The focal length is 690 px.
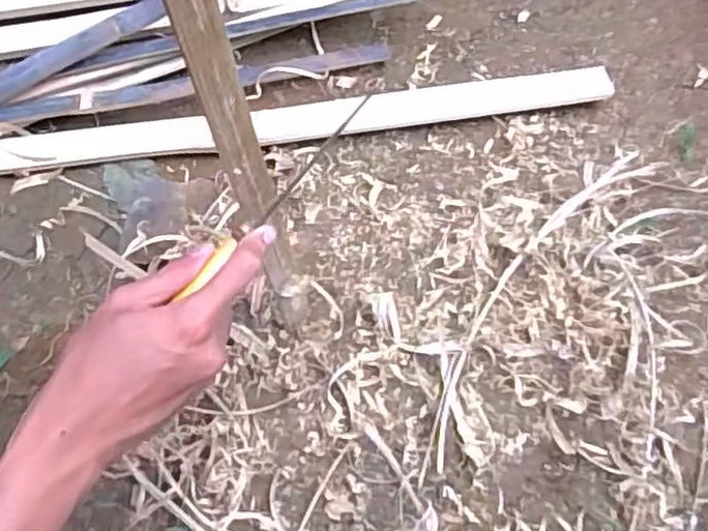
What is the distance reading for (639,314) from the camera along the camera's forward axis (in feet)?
2.021

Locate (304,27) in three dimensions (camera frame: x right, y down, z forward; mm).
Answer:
(-56, -273, 751)

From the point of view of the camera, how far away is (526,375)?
2.031 ft

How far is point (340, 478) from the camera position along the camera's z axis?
58.4cm

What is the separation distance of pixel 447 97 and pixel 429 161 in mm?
72

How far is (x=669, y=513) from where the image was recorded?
1.879 ft

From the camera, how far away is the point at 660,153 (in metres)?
0.709

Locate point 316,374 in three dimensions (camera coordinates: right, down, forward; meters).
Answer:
(-0.033, 0.087, 0.608)

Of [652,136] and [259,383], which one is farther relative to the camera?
[652,136]

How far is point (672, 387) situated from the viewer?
2.014 feet

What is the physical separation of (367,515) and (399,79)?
0.429 meters

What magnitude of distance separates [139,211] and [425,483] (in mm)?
333

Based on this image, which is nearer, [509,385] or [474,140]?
[509,385]

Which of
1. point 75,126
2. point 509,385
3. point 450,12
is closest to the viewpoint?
point 509,385

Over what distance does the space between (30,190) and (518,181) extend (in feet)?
1.583

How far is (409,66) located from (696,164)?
1.008ft

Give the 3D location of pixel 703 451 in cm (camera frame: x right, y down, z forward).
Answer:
(28.1, 14.4, 60.7)

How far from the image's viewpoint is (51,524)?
351 mm

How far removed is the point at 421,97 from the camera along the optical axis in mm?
705

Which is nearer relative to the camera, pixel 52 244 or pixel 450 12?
pixel 52 244

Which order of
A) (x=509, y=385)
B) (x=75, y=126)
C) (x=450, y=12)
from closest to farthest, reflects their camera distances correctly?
(x=509, y=385) < (x=75, y=126) < (x=450, y=12)

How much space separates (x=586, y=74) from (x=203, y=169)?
0.410 metres

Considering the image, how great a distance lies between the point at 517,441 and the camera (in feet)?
1.967
